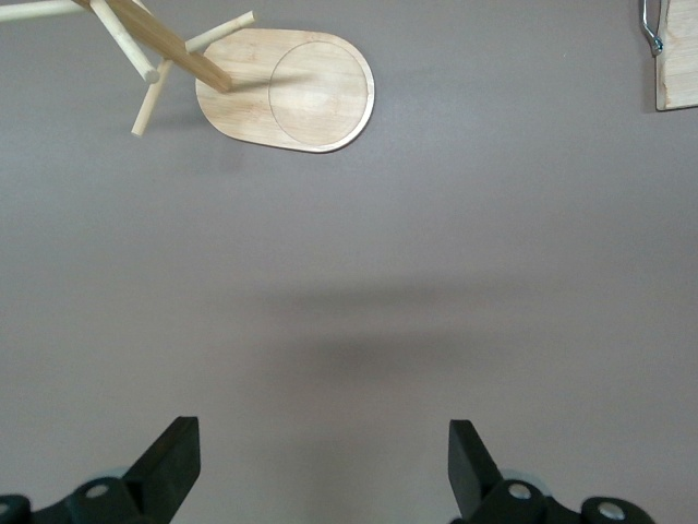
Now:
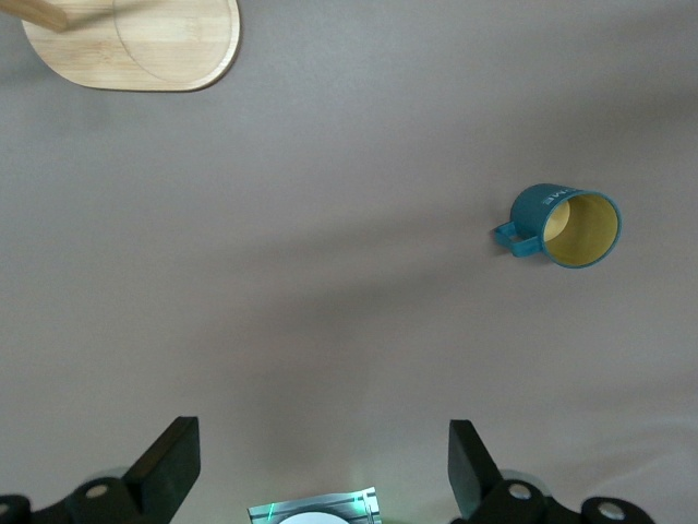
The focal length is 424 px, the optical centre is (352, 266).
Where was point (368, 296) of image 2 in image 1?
[440, 362]
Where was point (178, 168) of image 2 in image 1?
[291, 216]
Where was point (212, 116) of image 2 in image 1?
[331, 176]
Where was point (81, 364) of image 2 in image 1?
[161, 377]
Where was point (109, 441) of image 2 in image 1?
hidden
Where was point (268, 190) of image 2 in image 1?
[367, 248]
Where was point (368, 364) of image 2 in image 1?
[428, 429]
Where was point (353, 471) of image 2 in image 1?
out of view
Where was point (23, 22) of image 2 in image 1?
[197, 81]
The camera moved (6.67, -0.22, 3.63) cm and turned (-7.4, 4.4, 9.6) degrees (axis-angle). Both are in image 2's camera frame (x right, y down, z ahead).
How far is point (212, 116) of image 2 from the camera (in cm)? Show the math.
In image 1: (331, 176)
Lens distortion: small
Without the rotation = (331, 176) rotated by (7.4, -4.4, -9.6) degrees = (277, 124)
Disparity in x = 277 − 212 = 65 px
Pixels from centre = 277 − 352 = -75 px
Depth = (focal length × move right − pixels from centre × move ahead) ÷ disparity = (424 × 6.67 − (-75) × 3.63) ÷ 65 = (2828.08 − (-272.25)) ÷ 65 = 3100.33 ÷ 65 = 47.7 cm
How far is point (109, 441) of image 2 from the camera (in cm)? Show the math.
In image 1: hidden, so can't triangulate
Depth by eye ≈ 59.2 cm
